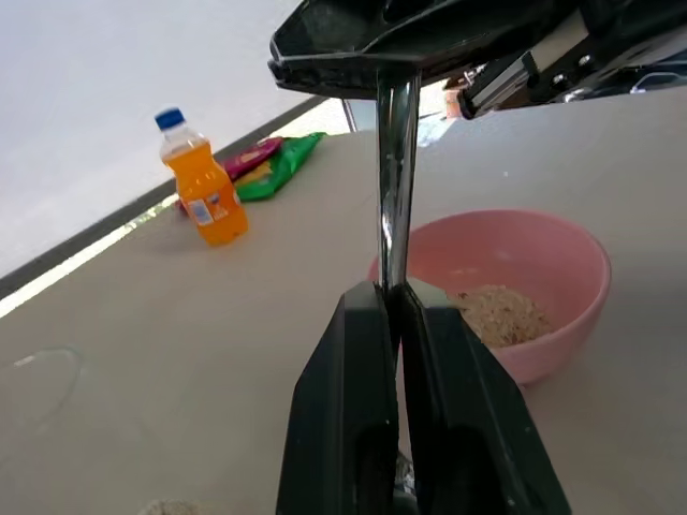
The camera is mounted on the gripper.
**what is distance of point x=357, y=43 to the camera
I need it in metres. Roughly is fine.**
I'd say 0.09 m.

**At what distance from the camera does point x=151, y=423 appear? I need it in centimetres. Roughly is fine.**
The depth is 29 cm.

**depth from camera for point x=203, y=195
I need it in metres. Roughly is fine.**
0.48 m, roughly.

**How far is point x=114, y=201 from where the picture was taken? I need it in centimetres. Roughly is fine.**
Its depth is about 78 cm.

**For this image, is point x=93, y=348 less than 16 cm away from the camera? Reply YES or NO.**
NO

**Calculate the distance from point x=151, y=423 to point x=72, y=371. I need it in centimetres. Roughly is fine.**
approx 14 cm

